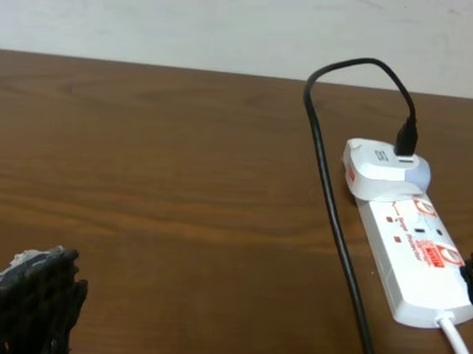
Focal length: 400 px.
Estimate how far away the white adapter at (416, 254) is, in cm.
32.5
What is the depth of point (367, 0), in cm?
57.1
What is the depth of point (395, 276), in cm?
28.3
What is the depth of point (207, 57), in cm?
61.5
